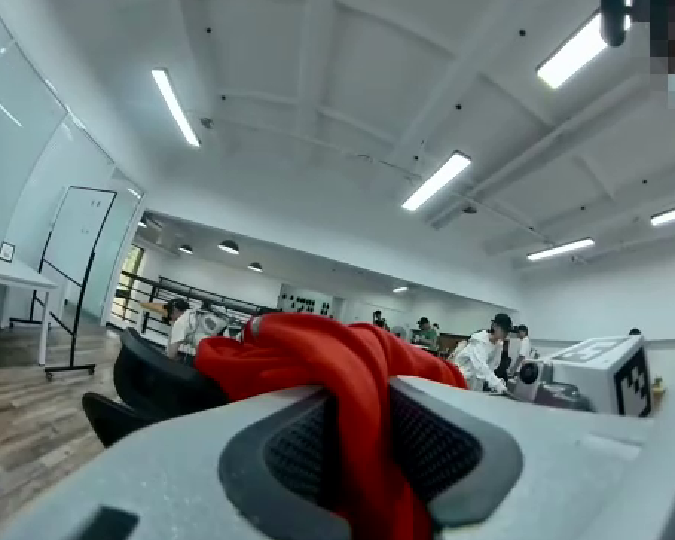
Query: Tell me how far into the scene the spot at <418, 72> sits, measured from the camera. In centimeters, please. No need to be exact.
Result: 189 centimeters
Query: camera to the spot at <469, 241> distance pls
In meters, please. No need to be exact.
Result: 4.51 meters
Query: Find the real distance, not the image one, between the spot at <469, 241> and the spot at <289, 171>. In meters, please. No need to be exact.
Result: 4.11 meters
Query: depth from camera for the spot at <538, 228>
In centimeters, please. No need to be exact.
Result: 323 centimeters
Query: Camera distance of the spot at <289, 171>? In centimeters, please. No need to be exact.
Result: 411 centimeters
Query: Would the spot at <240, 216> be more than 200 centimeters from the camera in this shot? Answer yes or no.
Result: yes
